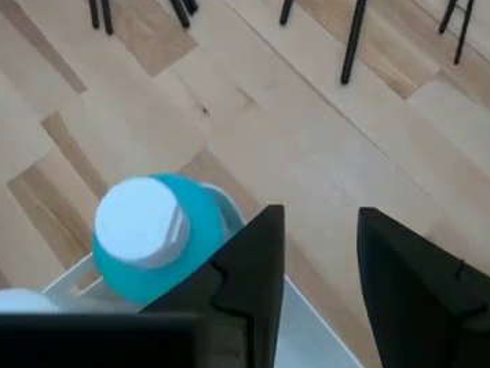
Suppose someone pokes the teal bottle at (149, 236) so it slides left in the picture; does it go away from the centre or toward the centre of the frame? Away from the centre
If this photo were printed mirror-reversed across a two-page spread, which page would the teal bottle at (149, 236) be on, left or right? Right
